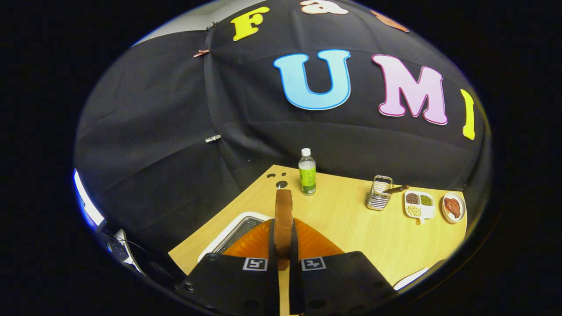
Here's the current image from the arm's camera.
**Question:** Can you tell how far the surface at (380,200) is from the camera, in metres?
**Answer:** It's about 0.394m away.

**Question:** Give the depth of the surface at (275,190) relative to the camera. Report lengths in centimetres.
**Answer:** Close to 60.4cm.

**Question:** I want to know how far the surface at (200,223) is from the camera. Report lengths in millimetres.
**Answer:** Around 719mm.

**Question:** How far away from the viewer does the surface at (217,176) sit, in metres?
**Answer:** About 0.825m.

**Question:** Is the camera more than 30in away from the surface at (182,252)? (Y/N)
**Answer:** N

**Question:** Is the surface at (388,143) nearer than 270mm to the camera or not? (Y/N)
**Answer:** N

